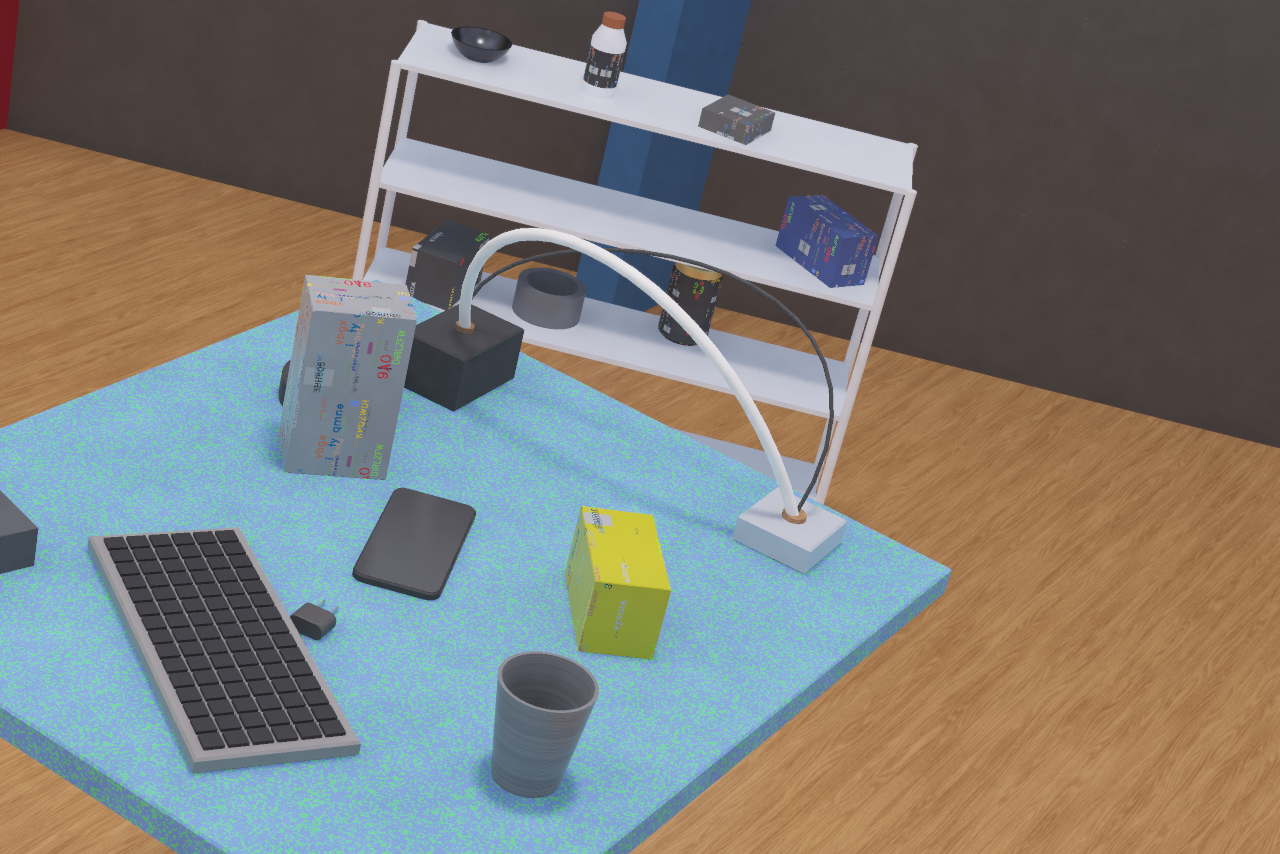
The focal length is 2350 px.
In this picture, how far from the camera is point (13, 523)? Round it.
Along the camera's viewing axis, point (13, 523) is 1.9 m out.
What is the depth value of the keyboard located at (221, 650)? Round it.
Measured from the camera, the keyboard located at (221, 650) is 1.8 m away.
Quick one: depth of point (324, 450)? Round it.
Relative to the camera, point (324, 450) sits at a depth of 2.1 m.
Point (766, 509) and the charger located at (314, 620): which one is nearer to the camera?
Of point (766, 509) and the charger located at (314, 620), the camera is closer to the charger located at (314, 620).
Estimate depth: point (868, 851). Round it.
In camera coordinates, point (868, 851) has a depth of 3.3 m.
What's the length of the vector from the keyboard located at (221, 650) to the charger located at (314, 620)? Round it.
The distance of the keyboard located at (221, 650) from the charger located at (314, 620) is about 0.1 m.
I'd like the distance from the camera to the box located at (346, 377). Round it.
Relative to the camera, the box located at (346, 377) sits at a depth of 2.1 m.
